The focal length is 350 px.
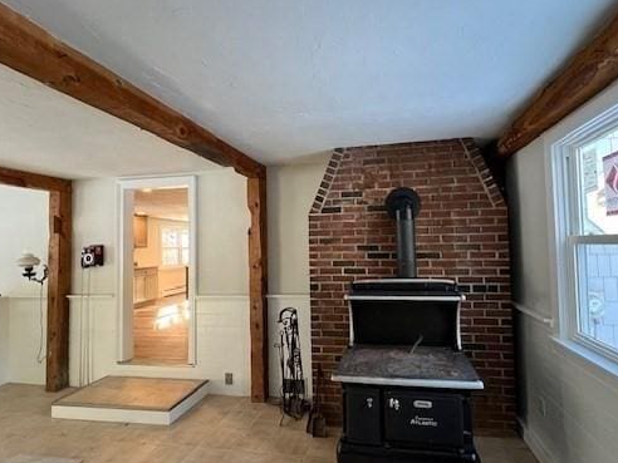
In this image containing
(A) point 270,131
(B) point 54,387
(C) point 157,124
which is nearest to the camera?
(C) point 157,124

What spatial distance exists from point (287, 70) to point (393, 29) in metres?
0.57

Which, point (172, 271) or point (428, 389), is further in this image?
point (172, 271)

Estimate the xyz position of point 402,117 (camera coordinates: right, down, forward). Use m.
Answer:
(0.66, -0.79, 2.37)

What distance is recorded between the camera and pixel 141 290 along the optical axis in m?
8.58

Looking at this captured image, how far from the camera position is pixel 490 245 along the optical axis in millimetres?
2766

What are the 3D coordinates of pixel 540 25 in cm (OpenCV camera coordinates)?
(94, -84, 134)

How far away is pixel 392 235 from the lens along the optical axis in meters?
3.02

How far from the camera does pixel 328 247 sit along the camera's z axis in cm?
317

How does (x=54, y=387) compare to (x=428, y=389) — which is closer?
(x=428, y=389)

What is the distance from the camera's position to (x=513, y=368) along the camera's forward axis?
8.68ft

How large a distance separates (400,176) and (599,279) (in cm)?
164

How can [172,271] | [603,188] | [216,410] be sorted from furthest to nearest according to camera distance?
1. [172,271]
2. [216,410]
3. [603,188]

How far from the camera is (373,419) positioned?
1.98 meters

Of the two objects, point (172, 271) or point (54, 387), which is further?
point (172, 271)

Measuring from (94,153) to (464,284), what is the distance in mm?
3378

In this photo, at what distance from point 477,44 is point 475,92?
1.74 feet

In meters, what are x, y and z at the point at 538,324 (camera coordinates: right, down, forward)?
(1.65, 0.67, 2.33)

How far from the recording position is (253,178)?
3.61 metres

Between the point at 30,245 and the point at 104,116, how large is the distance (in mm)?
3096

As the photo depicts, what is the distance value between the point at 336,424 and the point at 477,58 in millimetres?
2938

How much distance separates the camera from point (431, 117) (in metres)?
2.36

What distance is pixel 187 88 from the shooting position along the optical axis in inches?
77.4
